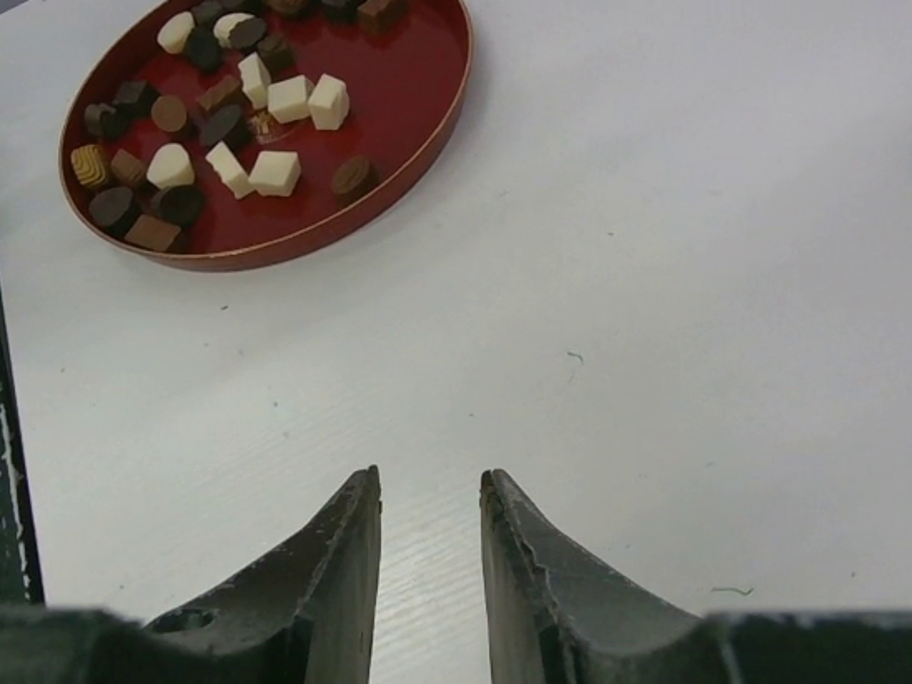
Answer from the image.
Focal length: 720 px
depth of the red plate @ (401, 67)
By my estimate, the red plate is 50.0 centimetres from the camera.
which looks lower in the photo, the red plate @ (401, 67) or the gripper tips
The gripper tips are lower in the photo.
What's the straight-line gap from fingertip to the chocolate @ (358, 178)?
Measured from the fingertips, the chocolate @ (358, 178) is 33.4 centimetres away.
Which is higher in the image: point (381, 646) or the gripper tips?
The gripper tips are higher in the image.
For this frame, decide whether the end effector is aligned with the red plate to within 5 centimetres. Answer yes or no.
No.
